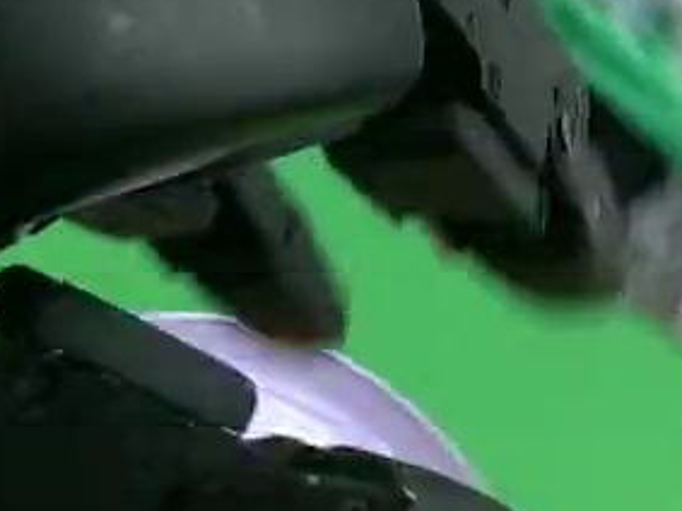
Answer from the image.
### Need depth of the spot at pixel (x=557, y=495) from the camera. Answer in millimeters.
427mm or so.

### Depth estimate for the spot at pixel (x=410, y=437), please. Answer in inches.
The camera is 14.2in from the spot at pixel (x=410, y=437).

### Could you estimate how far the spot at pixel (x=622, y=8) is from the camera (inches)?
Close to 35.1in.

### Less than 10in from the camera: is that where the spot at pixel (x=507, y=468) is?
no

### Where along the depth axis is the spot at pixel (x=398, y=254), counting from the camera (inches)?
20.7in, roughly.

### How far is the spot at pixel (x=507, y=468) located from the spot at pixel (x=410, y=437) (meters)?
They're about 0.083m apart.

